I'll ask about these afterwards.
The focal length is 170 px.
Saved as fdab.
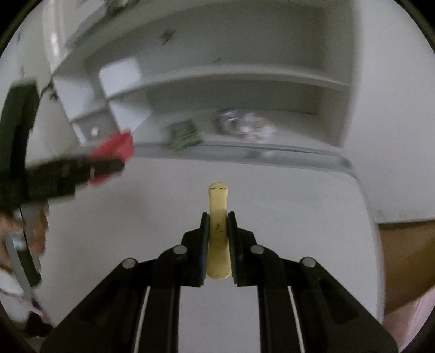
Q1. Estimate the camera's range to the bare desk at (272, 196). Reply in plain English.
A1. Estimated at 8.8 inches.

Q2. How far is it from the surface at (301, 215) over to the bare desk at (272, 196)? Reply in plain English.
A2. approx 2.0 inches

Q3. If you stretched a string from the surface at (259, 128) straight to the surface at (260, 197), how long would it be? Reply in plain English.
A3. Best guess: 6.0 inches.

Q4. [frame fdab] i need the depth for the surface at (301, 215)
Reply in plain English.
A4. It's about 7.6 inches away.

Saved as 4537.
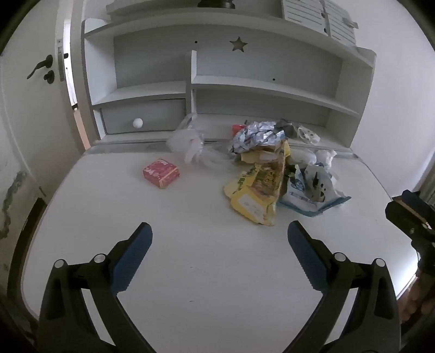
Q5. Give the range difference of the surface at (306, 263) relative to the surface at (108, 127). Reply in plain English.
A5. Close to -12.0 inches.

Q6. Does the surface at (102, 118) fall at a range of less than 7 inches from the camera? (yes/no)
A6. no

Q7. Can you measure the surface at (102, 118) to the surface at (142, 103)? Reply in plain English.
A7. Around 5.4 inches.

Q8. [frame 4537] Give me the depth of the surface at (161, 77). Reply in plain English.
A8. 16.5 inches or so.

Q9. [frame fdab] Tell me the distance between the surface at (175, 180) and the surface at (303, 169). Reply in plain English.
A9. My estimate is 8.3 inches.

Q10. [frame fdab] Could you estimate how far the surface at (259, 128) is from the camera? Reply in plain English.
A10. Estimated at 12.1 inches.

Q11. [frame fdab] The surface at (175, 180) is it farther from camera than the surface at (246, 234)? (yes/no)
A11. yes

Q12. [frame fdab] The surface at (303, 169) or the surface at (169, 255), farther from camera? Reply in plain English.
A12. I think the surface at (303, 169).

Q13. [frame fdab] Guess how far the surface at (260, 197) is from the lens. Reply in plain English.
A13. Looks like 8.8 inches.

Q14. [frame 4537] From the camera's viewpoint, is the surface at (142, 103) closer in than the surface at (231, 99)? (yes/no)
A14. yes

